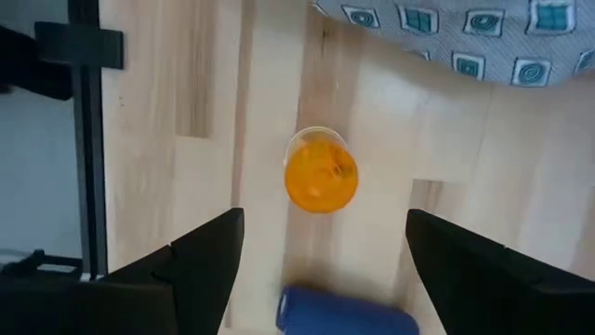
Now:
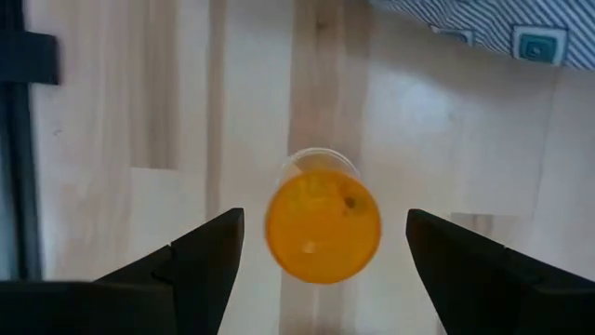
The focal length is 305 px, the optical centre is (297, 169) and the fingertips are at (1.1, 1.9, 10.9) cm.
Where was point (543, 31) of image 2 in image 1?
[470, 57]
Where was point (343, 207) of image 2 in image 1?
[335, 171]
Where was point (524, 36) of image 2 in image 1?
[459, 59]
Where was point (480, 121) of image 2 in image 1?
[438, 111]
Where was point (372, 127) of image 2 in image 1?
[359, 112]
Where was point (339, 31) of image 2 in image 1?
[339, 38]
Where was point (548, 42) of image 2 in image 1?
[473, 64]
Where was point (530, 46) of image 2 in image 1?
[463, 66]
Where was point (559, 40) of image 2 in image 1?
[480, 64]
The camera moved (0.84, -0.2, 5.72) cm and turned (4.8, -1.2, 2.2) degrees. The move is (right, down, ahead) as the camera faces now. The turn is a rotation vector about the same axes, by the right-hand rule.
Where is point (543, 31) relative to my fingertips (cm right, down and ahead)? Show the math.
Match in image 1: (470, 57)
Lens distortion: small
Without the rotation = (470, 57) rotated by (-4.8, 1.2, -2.2) degrees = (470, 78)
Shift in x = 470 - 543 = -73 px
Pixels from centre = 470 - 297 = 173 px
Depth = (focal length · move right - pixels from centre · move ahead) / shift = (305 · 0.84 - 173 · 5.72) / (-73) = (256.2 - 989.56) / (-73) = -733.36 / (-73) = 10.0 cm
Right of the camera = (x - centre x) · depth / focal length = (543 - 297) · 10.0 / 305 = 8.1 cm
Down from the camera = (y - centre y) · depth / focal length = (31 - 169) · 10.0 / 305 = -4.5 cm
Offset = (right, down, depth) - fingertips = (8.1, -4.5, 10.0) - (1.1, 1.9, 10.9) = (7.0, -6.4, -0.9) cm
Between the fingers? no
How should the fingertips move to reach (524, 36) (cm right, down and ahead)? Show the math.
Match in image 1: (459, 59)
Lens distortion: small
Without the rotation = (459, 59) rotated by (-4.8, 1.2, -2.2) degrees = (459, 80)
Shift in x = 459 - 524 = -65 px
Pixels from centre = 459 - 297 = 162 px
Depth = (focal length · move right - pixels from centre · move ahead) / shift = (305 · 0.84 - 162 · 5.72) / (-65) = (256.2 - 926.64) / (-65) = -670.44 / (-65) = 10.3 cm
Right of the camera = (x - centre x) · depth / focal length = (524 - 297) · 10.3 / 305 = 7.7 cm
Down from the camera = (y - centre y) · depth / focal length = (36 - 169) · 10.3 / 305 = -4.5 cm
Offset = (right, down, depth) - fingertips = (7.7, -4.5, 10.3) - (1.1, 1.9, 10.9) = (6.6, -6.4, -0.6) cm
Between the fingers? no
